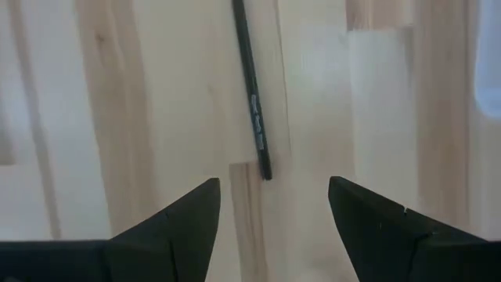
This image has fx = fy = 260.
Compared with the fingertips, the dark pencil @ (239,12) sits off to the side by 0.018 meters to the left.
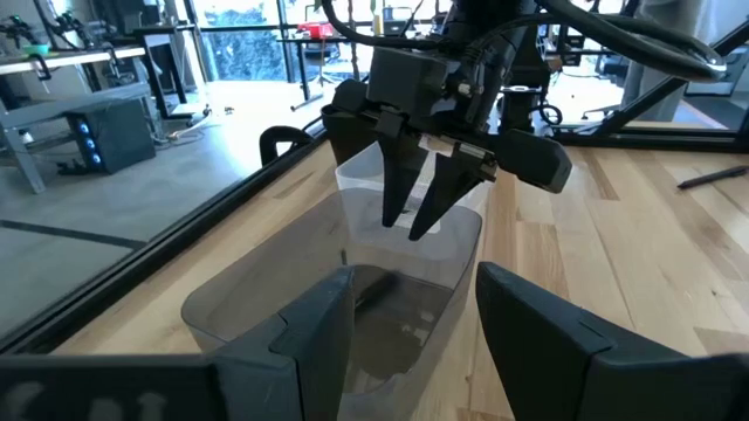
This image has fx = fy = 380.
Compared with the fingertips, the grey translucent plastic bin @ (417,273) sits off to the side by 0.027 meters to the right.
